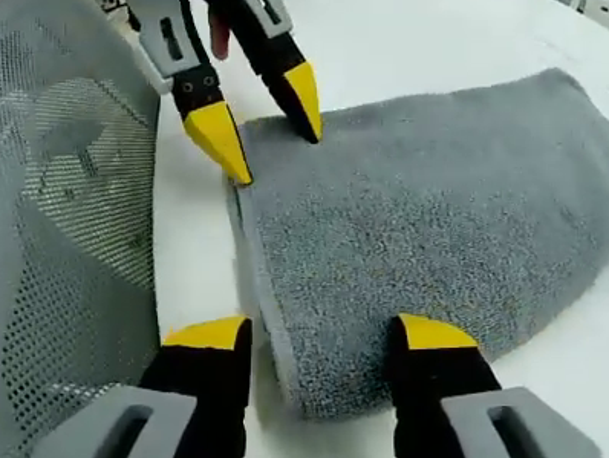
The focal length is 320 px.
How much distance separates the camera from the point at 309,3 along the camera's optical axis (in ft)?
1.389

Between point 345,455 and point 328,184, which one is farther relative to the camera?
point 328,184

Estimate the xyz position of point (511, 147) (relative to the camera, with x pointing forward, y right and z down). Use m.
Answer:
(0.187, 0.144, -0.051)

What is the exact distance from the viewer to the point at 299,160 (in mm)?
192

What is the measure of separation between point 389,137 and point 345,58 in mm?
150

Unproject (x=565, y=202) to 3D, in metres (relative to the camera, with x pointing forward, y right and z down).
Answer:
(0.153, 0.162, -0.009)

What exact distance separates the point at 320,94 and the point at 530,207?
0.614ft

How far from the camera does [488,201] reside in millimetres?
160

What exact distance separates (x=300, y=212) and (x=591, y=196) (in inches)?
7.61

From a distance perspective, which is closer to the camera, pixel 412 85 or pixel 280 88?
pixel 280 88

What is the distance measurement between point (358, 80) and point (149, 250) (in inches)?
8.83

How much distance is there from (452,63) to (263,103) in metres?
0.212

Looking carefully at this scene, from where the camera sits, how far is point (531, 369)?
0.120m

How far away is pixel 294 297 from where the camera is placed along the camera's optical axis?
13.8 centimetres

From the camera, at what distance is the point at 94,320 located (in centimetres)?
12.6

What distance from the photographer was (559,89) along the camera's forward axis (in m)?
0.226

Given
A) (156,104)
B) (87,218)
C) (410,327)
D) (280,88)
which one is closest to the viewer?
(410,327)

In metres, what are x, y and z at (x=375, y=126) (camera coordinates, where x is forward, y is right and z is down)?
(0.208, 0.049, -0.069)

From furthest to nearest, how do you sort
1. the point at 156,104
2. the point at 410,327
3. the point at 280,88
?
the point at 156,104
the point at 280,88
the point at 410,327

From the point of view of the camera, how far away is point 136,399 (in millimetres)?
61

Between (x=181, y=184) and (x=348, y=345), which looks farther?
(x=181, y=184)

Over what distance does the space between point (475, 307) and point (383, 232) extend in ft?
0.189

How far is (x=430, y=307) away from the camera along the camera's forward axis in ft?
0.427
